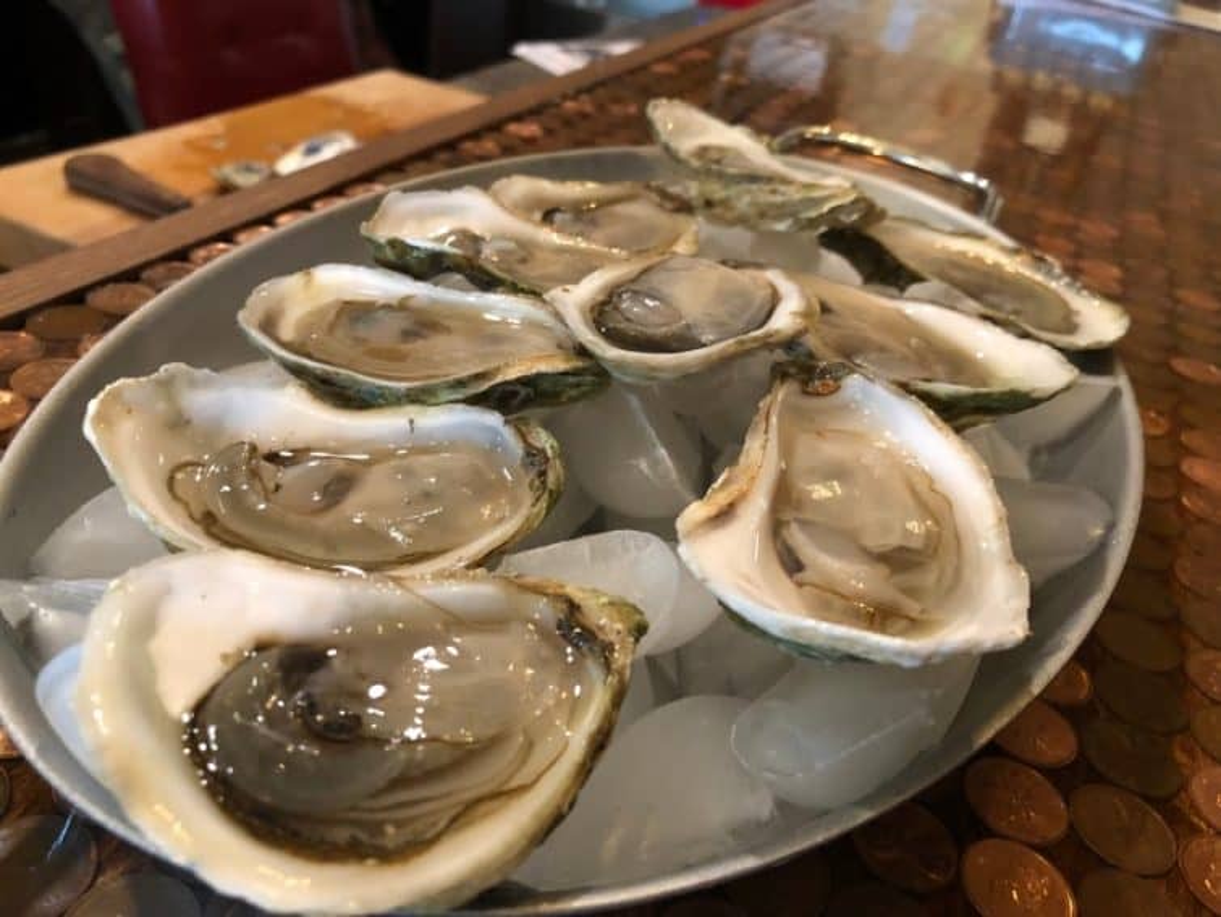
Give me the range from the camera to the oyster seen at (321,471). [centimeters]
Around 29.8 centimeters
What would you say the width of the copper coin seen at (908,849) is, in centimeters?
Around 1.8 centimeters
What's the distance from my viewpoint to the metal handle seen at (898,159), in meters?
Around 0.465 meters
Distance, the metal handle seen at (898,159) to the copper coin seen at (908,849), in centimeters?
Around 25.5 centimeters
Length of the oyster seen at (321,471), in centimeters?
Around 8.6 centimeters
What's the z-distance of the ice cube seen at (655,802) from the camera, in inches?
Around 10.0 inches
